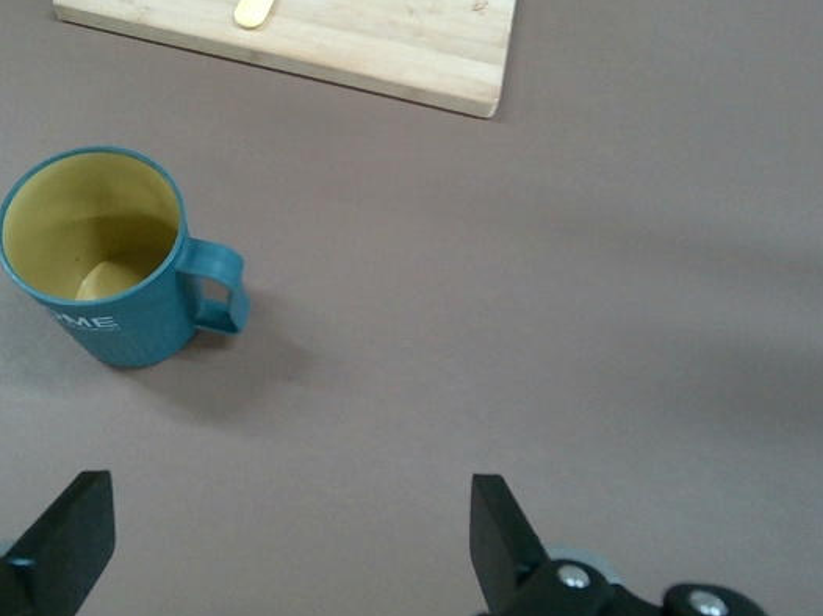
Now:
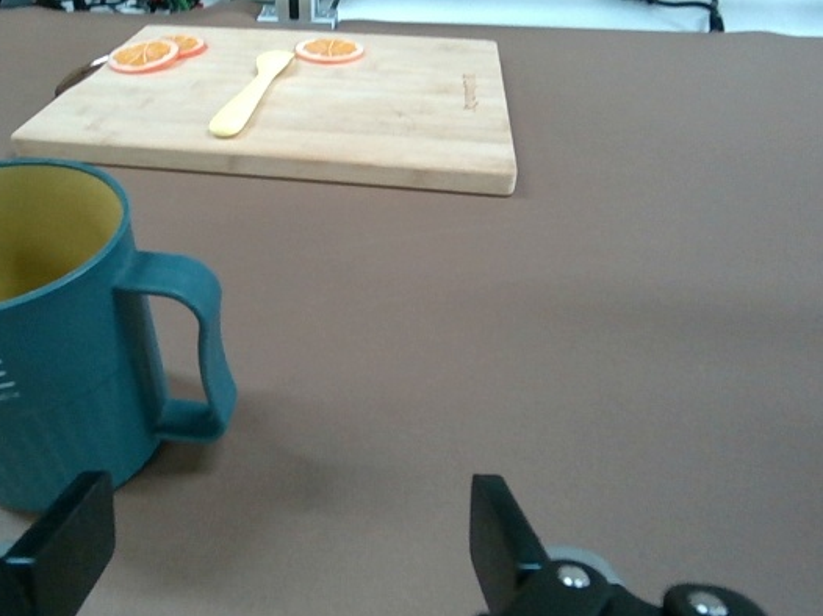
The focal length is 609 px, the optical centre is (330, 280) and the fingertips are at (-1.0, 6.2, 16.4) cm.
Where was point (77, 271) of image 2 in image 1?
[156, 271]
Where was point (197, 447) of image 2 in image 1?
[222, 335]
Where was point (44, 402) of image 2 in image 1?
[133, 329]
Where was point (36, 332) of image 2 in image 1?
[133, 303]
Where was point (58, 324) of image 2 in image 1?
[145, 298]
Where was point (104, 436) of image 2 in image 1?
[164, 337]
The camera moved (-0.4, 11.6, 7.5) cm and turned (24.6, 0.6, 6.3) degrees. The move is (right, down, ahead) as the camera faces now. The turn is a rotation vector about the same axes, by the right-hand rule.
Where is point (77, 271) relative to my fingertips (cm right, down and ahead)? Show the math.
Same point in image 1: (156, 271)
Lens distortion: small
With the camera's turn undone = (156, 271) rotated by (-24.6, -0.6, -6.3) degrees = (147, 571)
Parallax in y = 571 − 271 = 300 px
Pixels from centre = 571 − 280 = 291 px
Depth = (focal length × move down − pixels from centre × move ahead) ÷ parallax = (609 × 11.6 − 291 × 7.5) ÷ 300 = (7064.4 − 2182.5) ÷ 300 = 4881.9 ÷ 300 = 16.3 cm
Right of the camera = (x − centre x) × depth ÷ focal length = (77 − 330) × 16.3 ÷ 609 = -6.8 cm
Down from the camera = (y − centre y) × depth ÷ focal length = (271 − 280) × 16.3 ÷ 609 = -0.2 cm
Offset = (right, down, depth) − fingertips = (-6.8, -0.2, 16.3) − (-1.0, 6.2, 16.4) = (-5.8, -6.4, -0.1) cm
Would the fingertips close on that exact spot? no
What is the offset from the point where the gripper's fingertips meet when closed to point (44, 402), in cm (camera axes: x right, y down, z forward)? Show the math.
Same point in image 1: (133, 329)
Lens distortion: small
With the camera's turn undone = (133, 329) rotated by (-24.6, -0.6, -6.3) degrees = (119, 648)
Parallax in y = 648 − 402 = 246 px
Pixels from centre = 648 − 280 = 368 px
Depth = (focal length × move down − pixels from centre × move ahead) ÷ parallax = (609 × 11.6 − 368 × 7.5) ÷ 246 = (7064.4 − 2760) ÷ 246 = 4304.4 ÷ 246 = 17.5 cm
Right of the camera = (x − centre x) × depth ÷ focal length = (44 − 330) × 17.5 ÷ 609 = -8.2 cm
Down from the camera = (y − centre y) × depth ÷ focal length = (402 − 280) × 17.5 ÷ 609 = 3.5 cm
Offset = (right, down, depth) − fingertips = (-8.2, 3.5, 17.5) − (-1.0, 6.2, 16.4) = (-7.2, -2.7, 1.1) cm
Would the fingertips close on that exact spot? no
